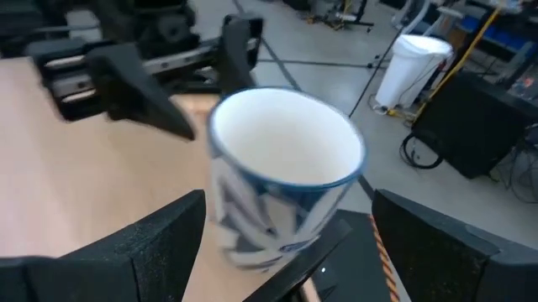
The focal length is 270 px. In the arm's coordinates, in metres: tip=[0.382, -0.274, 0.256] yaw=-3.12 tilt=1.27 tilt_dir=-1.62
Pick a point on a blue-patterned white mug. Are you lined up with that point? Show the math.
Blue-patterned white mug: at (287, 143)
Spot straight below the gripper: (257, 287)
Error right in the picture ≈ 0.001 m
Error up in the picture ≈ 0.041 m
Picture right, in the arm's axes = (cos(yaw), sin(yaw)) = (cos(-3.12), sin(-3.12)) = (-1.000, -0.022)
Picture up, in the arm's axes = (-sin(yaw), cos(yaw)) = (0.022, -1.000)
Move = error right × picture right + error up × picture up = 0.001 × (-1.000, -0.022) + 0.041 × (0.022, -1.000) = (0.000, -0.041) m
New position = tip + move = (0.382, -0.274) + (0.000, -0.041) = (0.382, -0.315) m
Distance to move = √(0.000² + (-0.041)²) = 0.041 m
Lined up (within 0.02 m)? 0.041 ≥ 0.02, so no
